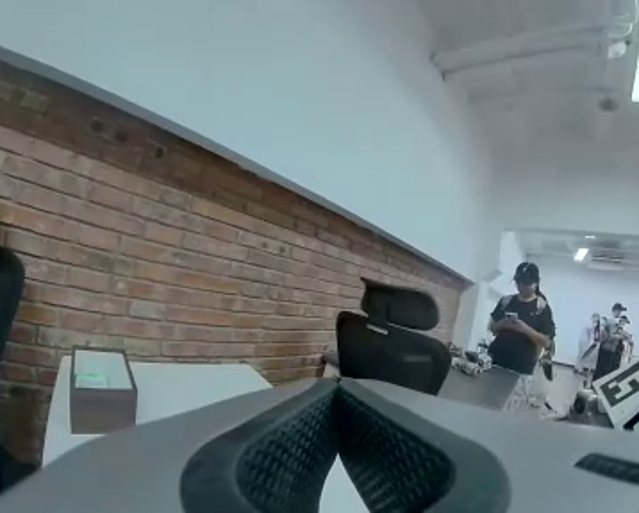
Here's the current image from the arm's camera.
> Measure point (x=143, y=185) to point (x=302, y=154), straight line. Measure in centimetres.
53.6
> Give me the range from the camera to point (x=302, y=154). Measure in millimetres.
931
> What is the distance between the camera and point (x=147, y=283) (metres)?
0.747
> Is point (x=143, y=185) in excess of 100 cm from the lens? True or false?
false
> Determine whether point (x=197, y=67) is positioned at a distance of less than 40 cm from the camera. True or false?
false
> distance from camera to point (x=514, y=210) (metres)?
2.605
